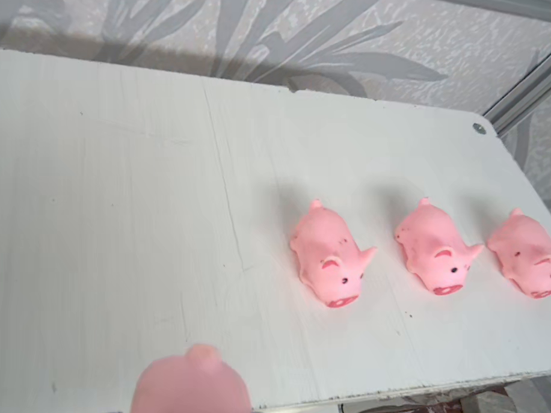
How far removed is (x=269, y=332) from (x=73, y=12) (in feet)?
1.18

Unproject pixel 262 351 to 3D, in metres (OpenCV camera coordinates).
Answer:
(-0.008, 0.063, 0.191)

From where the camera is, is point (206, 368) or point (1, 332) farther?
point (1, 332)

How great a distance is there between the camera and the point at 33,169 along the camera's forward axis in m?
0.18

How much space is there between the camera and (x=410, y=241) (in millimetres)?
257

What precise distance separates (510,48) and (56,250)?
0.69m

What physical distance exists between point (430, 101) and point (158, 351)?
0.65 meters

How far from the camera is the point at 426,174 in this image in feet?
1.05

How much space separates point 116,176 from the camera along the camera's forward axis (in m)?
0.20

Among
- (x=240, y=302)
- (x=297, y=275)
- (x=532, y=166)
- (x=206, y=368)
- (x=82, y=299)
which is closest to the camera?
(x=206, y=368)

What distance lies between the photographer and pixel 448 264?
0.24 metres

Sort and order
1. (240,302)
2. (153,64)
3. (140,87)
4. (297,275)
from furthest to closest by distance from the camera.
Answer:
(153,64)
(140,87)
(297,275)
(240,302)

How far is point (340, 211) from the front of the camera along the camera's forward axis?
0.26 meters

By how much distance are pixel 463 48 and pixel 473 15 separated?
0.05m

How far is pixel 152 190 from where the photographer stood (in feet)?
0.69

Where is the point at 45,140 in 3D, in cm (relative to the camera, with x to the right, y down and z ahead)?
(-12.2, -3.3, 19.6)

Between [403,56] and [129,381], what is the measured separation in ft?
1.85

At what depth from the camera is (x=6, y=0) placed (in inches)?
13.40

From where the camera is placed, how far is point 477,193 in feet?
1.09

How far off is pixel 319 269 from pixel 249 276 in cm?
3.4

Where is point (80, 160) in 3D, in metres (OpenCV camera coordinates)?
(-0.104, -0.023, 0.200)

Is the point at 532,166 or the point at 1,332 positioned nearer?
the point at 1,332

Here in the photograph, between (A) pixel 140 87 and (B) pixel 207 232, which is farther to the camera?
(A) pixel 140 87
